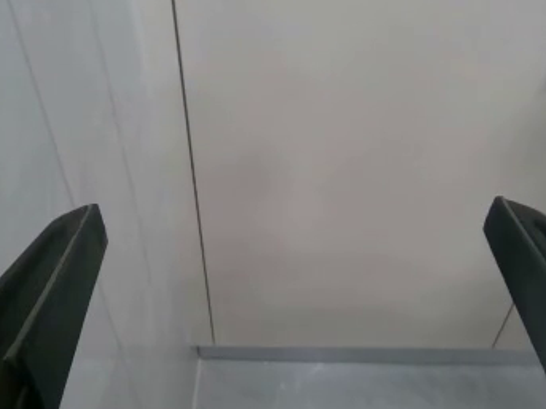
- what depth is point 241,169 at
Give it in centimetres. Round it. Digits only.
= 54
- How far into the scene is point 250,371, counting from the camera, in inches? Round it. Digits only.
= 32
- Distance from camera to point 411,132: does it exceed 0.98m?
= no
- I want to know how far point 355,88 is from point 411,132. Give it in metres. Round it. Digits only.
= 0.08
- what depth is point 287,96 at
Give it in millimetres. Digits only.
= 484
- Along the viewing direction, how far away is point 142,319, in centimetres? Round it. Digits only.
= 46
